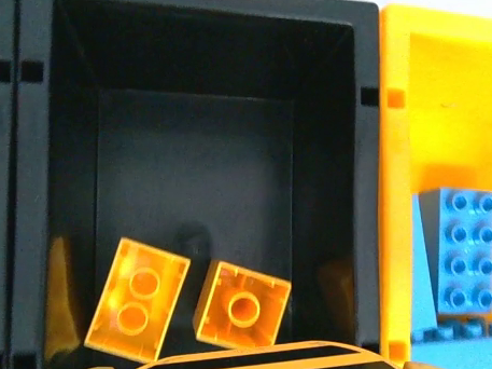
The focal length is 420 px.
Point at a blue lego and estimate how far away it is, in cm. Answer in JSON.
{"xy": [457, 216], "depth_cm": 21.7}
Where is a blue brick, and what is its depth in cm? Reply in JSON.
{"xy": [423, 315], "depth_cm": 19.8}
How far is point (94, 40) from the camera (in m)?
0.162
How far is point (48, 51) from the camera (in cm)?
13.2
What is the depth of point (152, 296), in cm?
18.5
